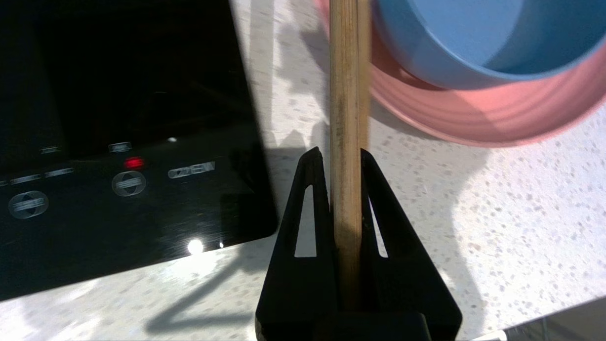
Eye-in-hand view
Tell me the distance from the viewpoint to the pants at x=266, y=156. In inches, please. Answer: No pants in view, so I can't say.
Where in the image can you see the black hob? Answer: x=120, y=155
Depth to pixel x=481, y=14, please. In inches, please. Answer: 6.6 in
